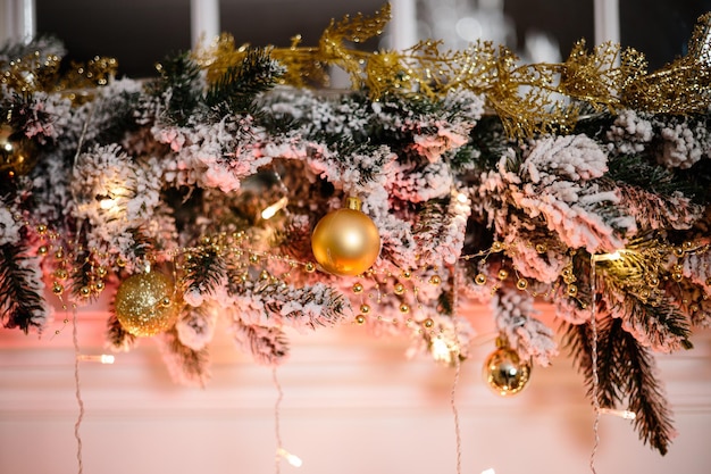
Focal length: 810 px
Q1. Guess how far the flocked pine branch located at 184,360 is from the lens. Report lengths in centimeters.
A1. That's 77.9 cm.

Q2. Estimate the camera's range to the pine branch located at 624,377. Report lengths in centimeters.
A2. It's roughly 74.4 cm from the lens.

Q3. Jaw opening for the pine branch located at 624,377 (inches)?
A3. Somewhere near 2.6 in.

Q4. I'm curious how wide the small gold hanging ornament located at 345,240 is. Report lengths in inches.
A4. Roughly 2.5 in.

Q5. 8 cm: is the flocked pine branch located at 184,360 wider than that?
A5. no

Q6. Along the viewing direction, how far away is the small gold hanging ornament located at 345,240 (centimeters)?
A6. 64.9 cm, roughly.

